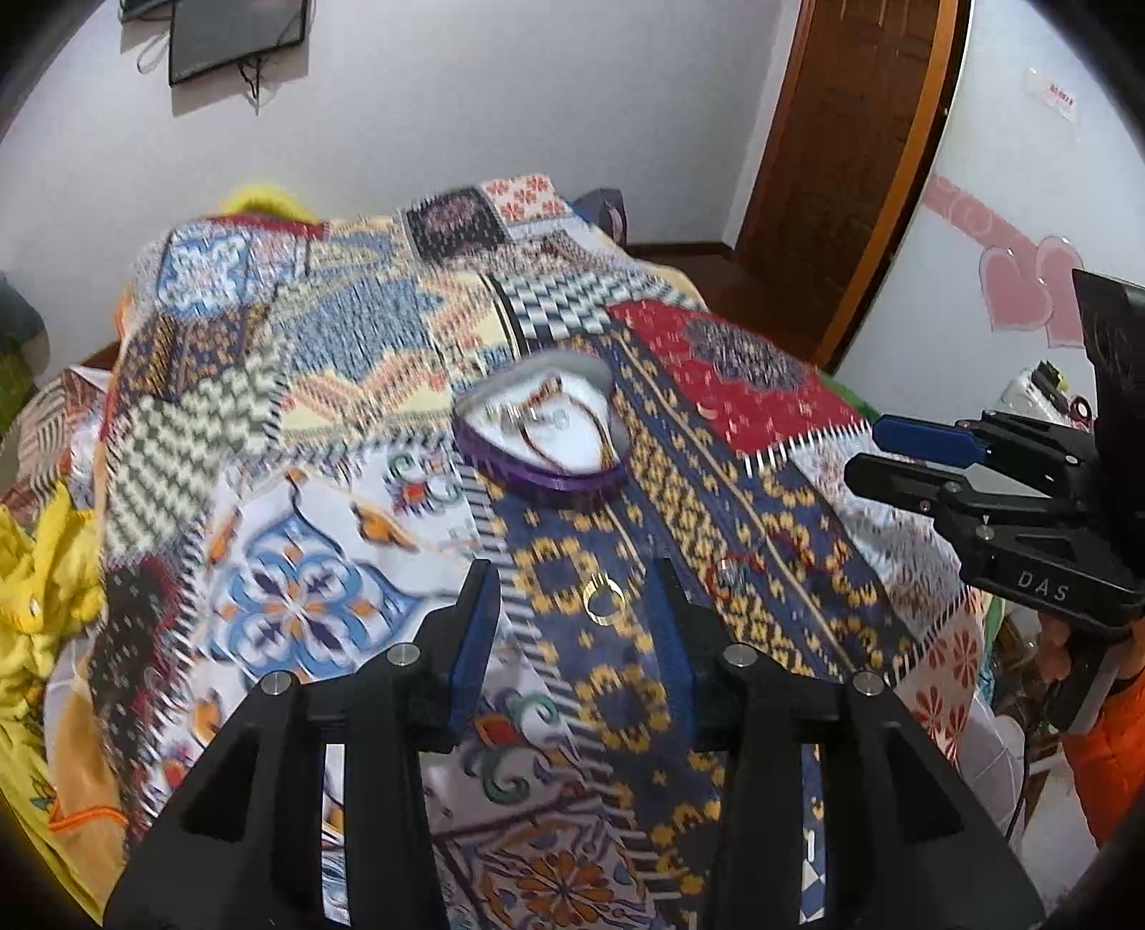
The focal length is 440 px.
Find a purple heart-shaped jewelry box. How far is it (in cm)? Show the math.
Pixel: (527, 479)
Edge pixels: (464, 454), (616, 412)
Size in the image = √((616 - 464)² + (454 - 412)²) = 158 px
Real size ≈ 8.7 cm
Distance from the camera = focal length · real size / size in the image = 440 · 8.7 / 158 = 24.2 cm
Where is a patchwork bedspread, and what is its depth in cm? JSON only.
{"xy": [292, 508], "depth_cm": 18.7}
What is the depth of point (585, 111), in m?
1.16
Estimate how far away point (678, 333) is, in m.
0.34
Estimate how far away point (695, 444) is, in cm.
26.3
